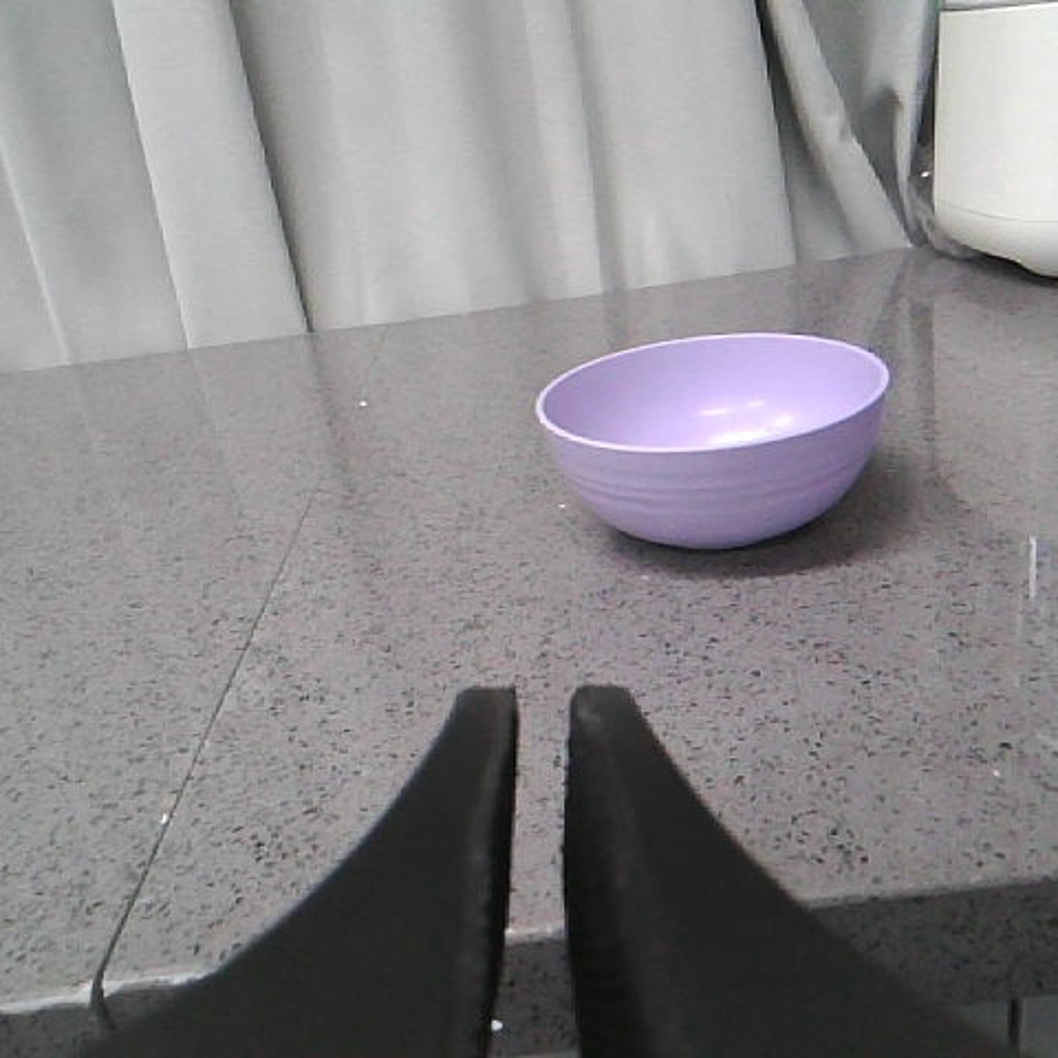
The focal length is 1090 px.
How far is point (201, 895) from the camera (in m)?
0.28
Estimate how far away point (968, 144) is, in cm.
70.3
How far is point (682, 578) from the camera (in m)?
0.40
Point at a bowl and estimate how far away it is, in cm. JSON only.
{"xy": [691, 479], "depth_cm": 36.9}
